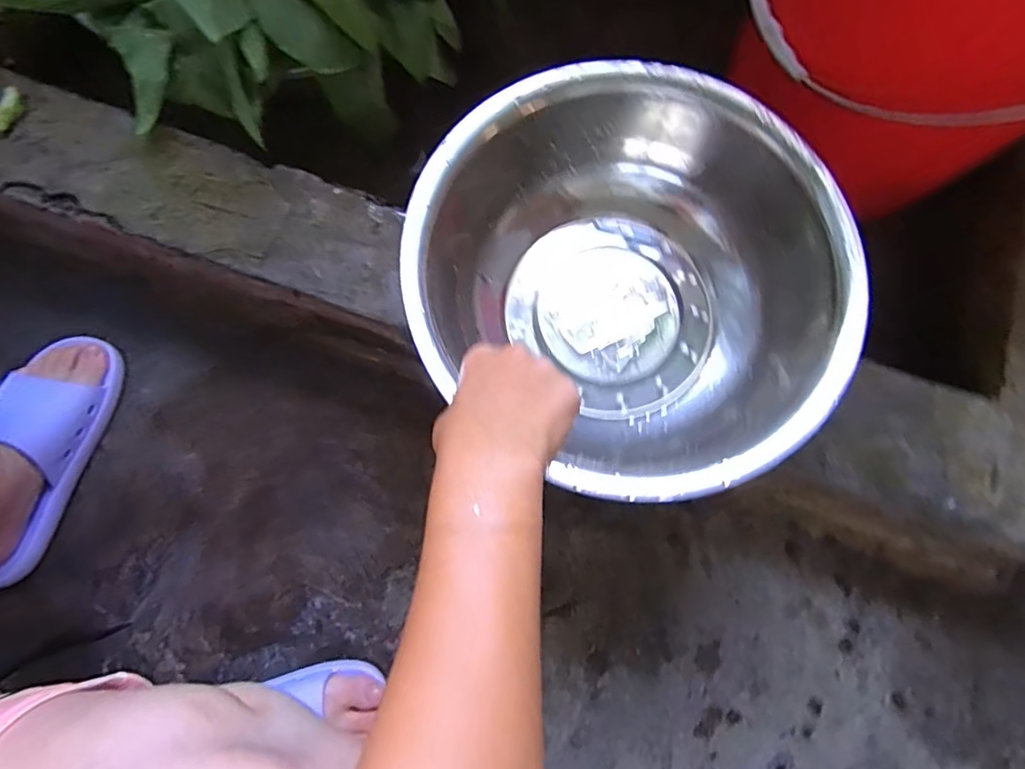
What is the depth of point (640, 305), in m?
0.36
